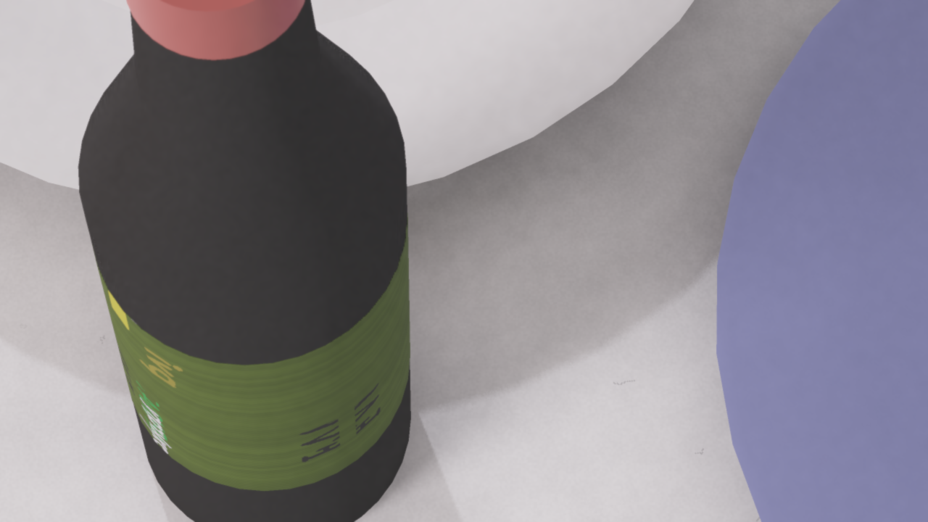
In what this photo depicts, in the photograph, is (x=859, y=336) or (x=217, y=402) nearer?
(x=217, y=402)

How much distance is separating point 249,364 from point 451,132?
0.445 ft

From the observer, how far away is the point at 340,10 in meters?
0.74

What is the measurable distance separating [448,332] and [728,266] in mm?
65

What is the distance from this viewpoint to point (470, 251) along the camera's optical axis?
722mm

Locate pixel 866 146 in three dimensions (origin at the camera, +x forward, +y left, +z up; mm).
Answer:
(720, -91, 26)

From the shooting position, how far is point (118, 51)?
0.73m

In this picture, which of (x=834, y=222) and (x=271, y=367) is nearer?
(x=271, y=367)

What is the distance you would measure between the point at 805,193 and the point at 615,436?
70mm

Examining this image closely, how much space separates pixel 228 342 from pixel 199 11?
0.10m

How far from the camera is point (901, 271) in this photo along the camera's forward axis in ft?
2.34

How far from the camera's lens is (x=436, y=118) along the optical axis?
714mm

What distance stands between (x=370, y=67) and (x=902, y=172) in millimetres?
124

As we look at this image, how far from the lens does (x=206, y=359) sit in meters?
0.59

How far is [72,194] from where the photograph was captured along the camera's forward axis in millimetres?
727

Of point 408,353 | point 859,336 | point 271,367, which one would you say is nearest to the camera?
point 271,367

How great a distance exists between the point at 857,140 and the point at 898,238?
0.02 metres

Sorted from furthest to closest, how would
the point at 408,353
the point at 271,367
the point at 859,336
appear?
1. the point at 859,336
2. the point at 408,353
3. the point at 271,367

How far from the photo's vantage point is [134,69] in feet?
1.79

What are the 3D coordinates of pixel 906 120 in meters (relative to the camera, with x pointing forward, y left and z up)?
(0.724, -0.101, 0.032)

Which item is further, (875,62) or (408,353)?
(875,62)

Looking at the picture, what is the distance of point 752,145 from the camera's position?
2.341 ft

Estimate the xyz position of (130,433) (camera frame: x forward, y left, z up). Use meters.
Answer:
(0.705, 0.074, -0.038)
